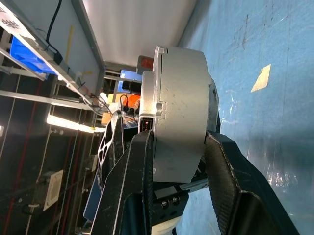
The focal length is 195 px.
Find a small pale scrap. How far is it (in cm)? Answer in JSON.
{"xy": [261, 77], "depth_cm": 22.4}
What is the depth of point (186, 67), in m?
0.097
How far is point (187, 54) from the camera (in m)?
0.102
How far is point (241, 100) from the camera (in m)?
0.258
